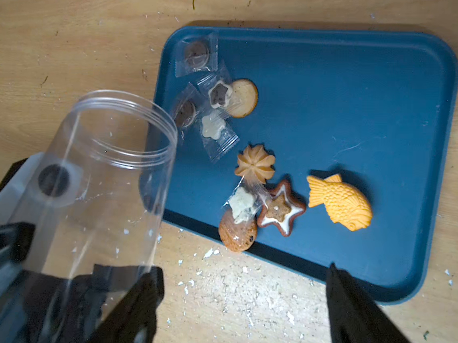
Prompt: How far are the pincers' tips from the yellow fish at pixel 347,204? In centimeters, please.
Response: ~17.1 cm.

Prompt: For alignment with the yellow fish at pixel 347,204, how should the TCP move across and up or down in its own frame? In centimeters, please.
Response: 9.4 cm right / 7.0 cm down.

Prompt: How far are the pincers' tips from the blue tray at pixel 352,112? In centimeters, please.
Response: ~20.7 cm.

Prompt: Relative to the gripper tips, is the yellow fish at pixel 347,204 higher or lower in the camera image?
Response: Higher.

